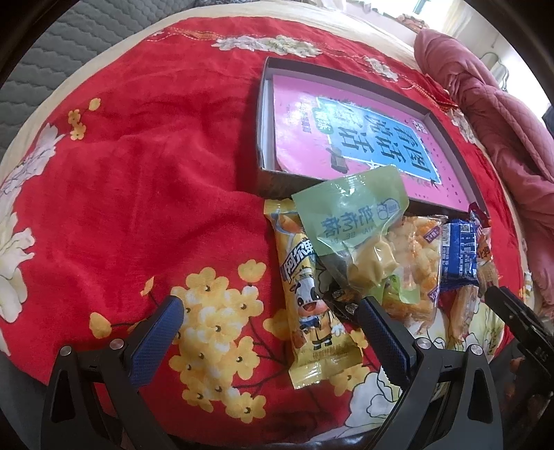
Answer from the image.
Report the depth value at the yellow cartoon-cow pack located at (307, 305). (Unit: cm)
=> Approximately 9.9cm.
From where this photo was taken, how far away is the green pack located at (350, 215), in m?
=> Approximately 0.122m.
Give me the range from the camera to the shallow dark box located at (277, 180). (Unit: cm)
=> Approximately 13.4cm.
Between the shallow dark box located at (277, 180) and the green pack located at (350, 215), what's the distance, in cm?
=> Approximately 5.1cm.
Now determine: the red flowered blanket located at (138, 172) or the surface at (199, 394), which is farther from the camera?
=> The red flowered blanket located at (138, 172).
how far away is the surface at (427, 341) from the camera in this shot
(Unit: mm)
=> Approximately 62mm.
